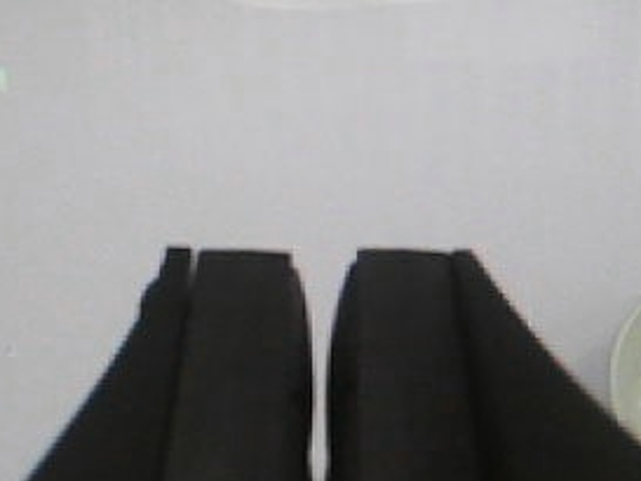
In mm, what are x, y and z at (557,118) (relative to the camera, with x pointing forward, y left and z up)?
(616, -127, 65)

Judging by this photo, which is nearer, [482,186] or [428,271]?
[428,271]

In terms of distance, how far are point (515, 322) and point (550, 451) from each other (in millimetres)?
21

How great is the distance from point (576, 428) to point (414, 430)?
0.040 feet

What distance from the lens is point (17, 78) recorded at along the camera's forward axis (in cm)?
68.5

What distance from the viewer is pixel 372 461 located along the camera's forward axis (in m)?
0.087

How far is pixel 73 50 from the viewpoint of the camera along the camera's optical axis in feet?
2.359

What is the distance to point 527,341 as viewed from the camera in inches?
3.81

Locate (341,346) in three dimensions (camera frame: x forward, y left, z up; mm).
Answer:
(104, -2, -9)

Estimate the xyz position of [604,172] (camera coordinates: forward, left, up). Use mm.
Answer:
(559, -137, 33)

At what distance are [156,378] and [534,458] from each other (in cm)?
3.0

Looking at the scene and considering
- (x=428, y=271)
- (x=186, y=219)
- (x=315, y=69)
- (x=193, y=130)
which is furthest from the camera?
(x=315, y=69)

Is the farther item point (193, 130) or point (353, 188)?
point (193, 130)

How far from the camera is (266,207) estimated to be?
542 millimetres

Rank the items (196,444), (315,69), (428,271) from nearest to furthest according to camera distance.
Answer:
1. (196,444)
2. (428,271)
3. (315,69)

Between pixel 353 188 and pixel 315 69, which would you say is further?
pixel 315 69

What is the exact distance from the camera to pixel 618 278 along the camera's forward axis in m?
0.479

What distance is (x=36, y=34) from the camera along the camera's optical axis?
0.743 m

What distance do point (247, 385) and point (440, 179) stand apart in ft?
1.560

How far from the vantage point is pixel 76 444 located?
0.277 ft

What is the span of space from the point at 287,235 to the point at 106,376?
0.427 meters

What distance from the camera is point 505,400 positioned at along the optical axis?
0.087 metres

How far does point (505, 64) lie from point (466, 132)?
0.099 m
